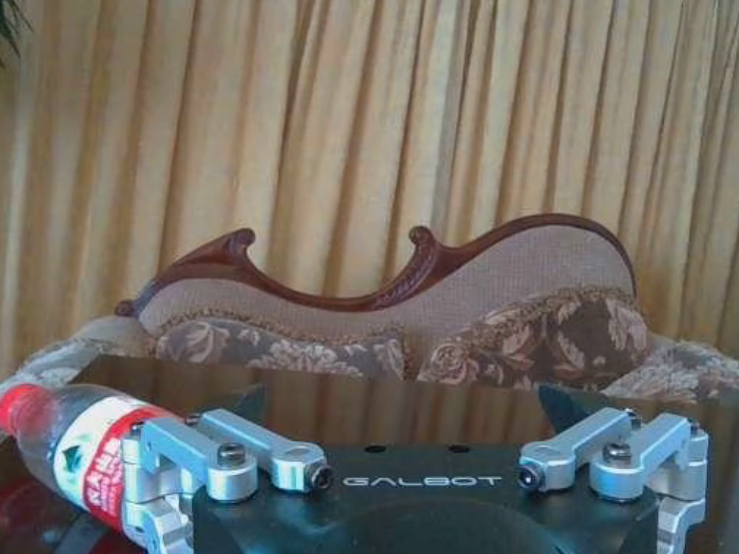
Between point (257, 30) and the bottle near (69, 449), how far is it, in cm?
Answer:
About 218.5 centimetres
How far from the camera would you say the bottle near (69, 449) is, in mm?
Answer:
About 307 millimetres
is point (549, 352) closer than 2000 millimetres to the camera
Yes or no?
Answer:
Yes
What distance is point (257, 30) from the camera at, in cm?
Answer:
About 220.4 centimetres
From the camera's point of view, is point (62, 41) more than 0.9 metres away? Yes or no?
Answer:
Yes
